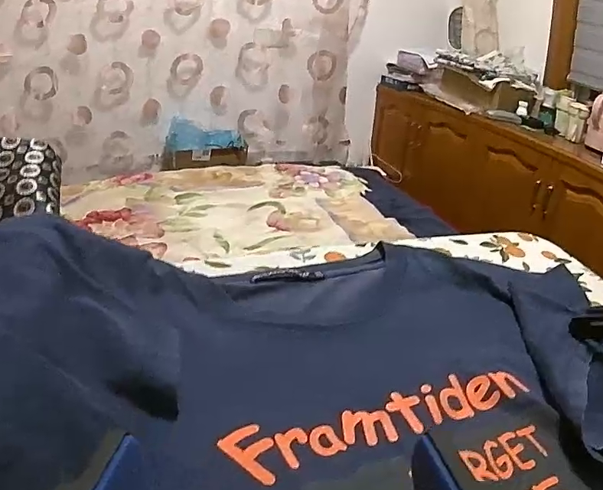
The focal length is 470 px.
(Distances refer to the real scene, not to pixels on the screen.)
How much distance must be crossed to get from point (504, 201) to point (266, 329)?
5.033 feet

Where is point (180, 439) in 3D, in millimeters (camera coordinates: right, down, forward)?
(-61, 97, 219)

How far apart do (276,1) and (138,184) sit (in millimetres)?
1179

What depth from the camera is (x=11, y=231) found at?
0.752 feet

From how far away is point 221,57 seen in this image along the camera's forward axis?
1962mm

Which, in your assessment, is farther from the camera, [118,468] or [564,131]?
[564,131]

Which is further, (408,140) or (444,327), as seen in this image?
(408,140)

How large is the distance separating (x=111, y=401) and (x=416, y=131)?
2.064 meters

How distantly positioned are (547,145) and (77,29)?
1841 millimetres

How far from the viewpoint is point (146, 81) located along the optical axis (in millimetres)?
1879

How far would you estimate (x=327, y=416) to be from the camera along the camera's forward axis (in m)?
0.245

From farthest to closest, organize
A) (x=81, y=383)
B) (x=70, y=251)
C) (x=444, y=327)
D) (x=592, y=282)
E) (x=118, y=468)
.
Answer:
(x=592, y=282)
(x=444, y=327)
(x=70, y=251)
(x=81, y=383)
(x=118, y=468)

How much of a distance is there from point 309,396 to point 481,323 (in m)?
0.159

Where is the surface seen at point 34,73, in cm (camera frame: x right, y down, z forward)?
(-108.6, -76.1, 164.9)

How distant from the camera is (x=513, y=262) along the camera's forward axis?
0.452m

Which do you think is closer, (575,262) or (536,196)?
(575,262)

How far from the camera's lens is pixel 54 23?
5.254 ft

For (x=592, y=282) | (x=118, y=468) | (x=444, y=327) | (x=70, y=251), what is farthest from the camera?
(x=592, y=282)

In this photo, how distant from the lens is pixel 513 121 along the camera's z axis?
1680 millimetres

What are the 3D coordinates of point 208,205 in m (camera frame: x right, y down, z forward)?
(-0.245, -0.107, 1.232)

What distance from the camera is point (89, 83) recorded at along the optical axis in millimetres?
1775

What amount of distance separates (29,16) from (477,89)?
5.994 feet

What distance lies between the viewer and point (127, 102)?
1.877 metres
